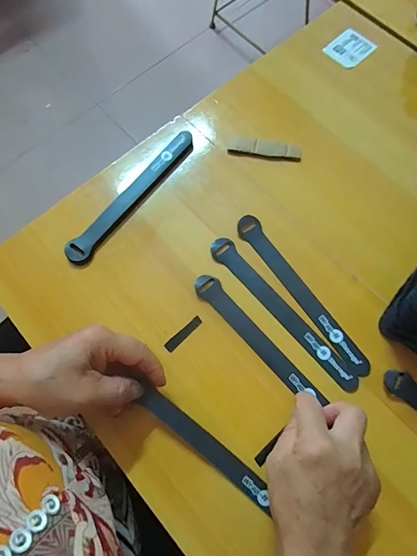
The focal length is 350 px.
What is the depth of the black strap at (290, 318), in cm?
35.9
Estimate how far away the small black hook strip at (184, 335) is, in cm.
35.2
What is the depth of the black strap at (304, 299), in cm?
36.3
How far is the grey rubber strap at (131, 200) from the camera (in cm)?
39.2
